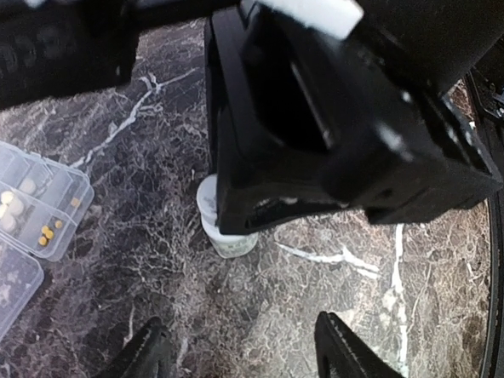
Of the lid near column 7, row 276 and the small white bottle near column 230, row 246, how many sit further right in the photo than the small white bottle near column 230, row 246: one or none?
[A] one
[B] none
[B]
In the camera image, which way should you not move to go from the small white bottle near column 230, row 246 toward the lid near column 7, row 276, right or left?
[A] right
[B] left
[A]
